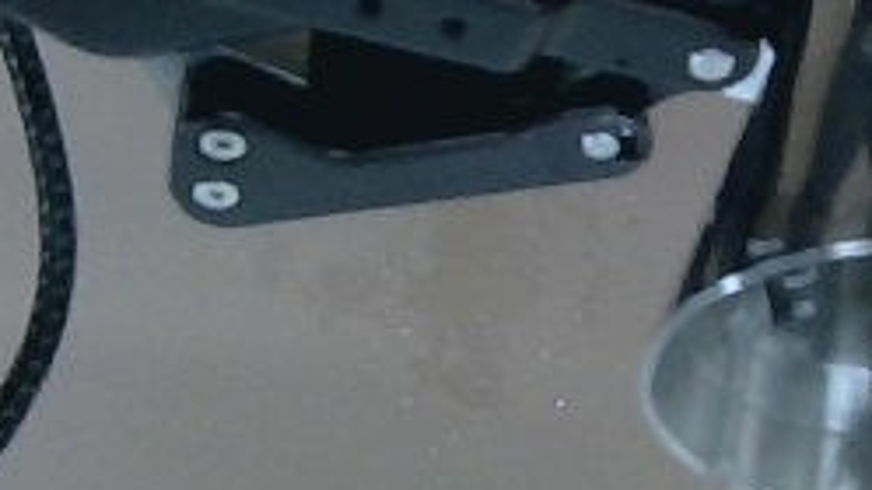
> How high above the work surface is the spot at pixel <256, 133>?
186 millimeters
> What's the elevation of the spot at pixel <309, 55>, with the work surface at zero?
175 millimeters
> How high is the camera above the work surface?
331 millimeters
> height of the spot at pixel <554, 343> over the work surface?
0 millimeters
